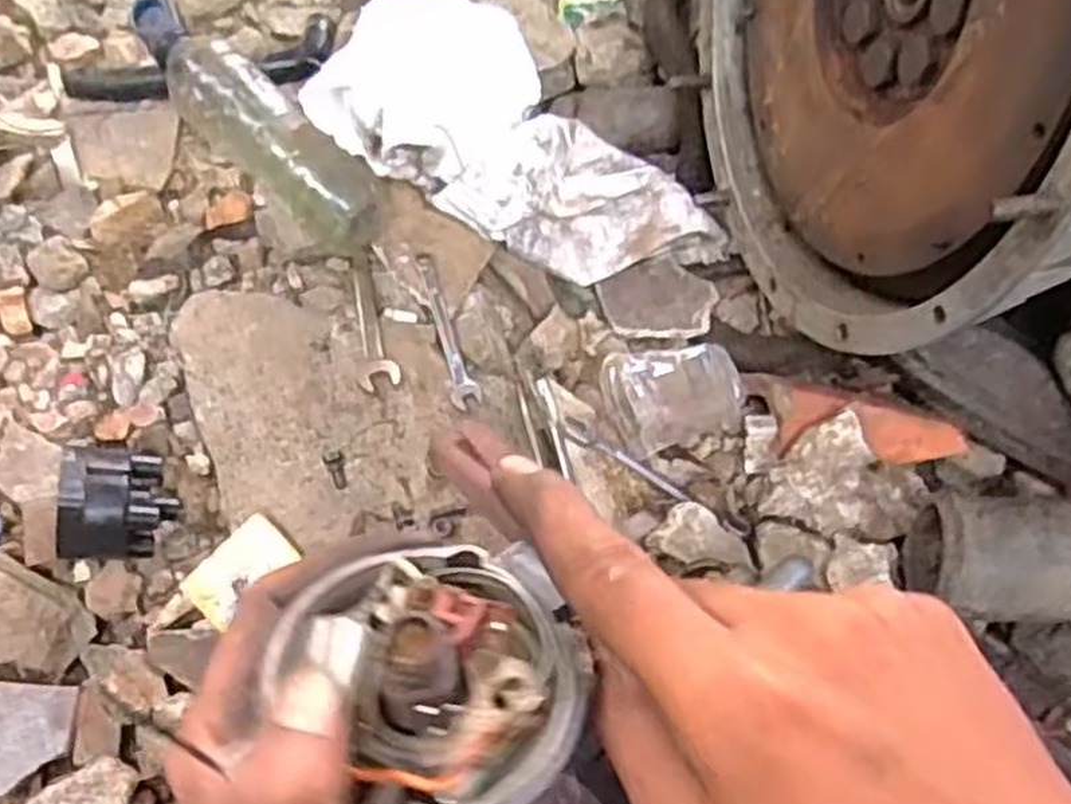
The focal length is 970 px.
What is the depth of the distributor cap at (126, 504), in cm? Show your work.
Edge pixels: (55, 505), (181, 505)
Real size across the view ≈ 8.3 cm
Size in pixels = 181 − 55 = 126 px
Depth = focal length × real size / size in pixels = 970 × 8.3 / 126 = 63.9 cm
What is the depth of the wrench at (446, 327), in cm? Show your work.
Edge pixels: (425, 265), (474, 412)
Real size across the view ≈ 11.3 cm
Size in pixels = √((474 − 425)² + (412 − 265)²) = 155 px
Depth = focal length × real size / size in pixels = 970 × 11.3 / 155 = 70.7 cm
